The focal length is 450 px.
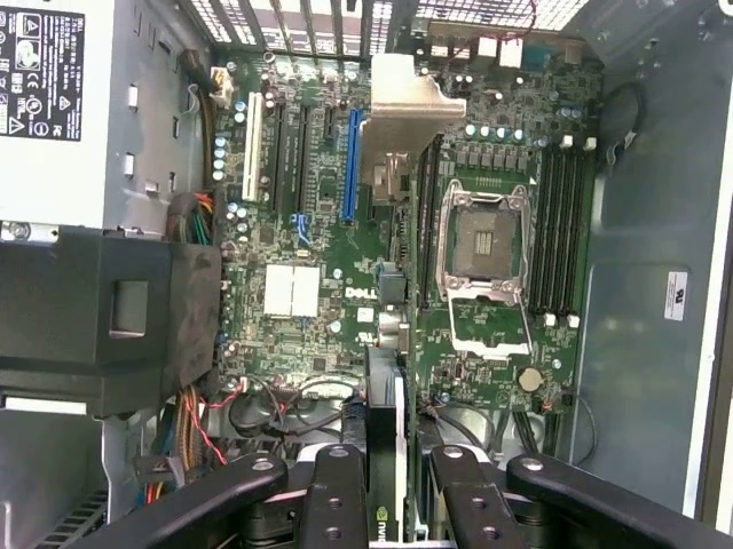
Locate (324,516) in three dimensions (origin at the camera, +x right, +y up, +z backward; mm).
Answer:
(-7, -42, -79)

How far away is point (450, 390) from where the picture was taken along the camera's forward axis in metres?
0.39

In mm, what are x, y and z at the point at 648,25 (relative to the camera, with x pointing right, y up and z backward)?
(176, 158, -278)

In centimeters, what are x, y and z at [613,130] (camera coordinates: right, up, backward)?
(19.9, 12.0, -36.0)

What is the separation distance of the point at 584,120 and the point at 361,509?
1.295 ft

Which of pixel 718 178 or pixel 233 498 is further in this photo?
pixel 718 178

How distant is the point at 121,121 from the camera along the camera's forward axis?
0.24 metres

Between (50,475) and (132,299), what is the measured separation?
173 mm

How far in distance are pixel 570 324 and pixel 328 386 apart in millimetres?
209

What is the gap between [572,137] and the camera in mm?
362

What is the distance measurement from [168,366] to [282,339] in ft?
0.39

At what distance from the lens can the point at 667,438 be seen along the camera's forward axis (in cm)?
26.5

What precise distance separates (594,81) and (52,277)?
1.380 ft

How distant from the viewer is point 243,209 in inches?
14.43

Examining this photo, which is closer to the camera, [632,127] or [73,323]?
[73,323]

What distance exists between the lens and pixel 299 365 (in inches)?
15.10

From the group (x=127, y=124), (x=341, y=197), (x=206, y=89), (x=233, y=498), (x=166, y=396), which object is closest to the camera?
(x=233, y=498)

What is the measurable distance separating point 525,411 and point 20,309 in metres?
0.37

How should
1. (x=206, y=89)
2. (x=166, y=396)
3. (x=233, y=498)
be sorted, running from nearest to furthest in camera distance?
(x=233, y=498) → (x=166, y=396) → (x=206, y=89)

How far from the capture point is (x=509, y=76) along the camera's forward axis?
0.37 m

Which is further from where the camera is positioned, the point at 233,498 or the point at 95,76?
the point at 95,76

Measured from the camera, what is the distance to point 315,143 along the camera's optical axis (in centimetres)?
37.5

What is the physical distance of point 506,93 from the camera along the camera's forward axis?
0.38 metres
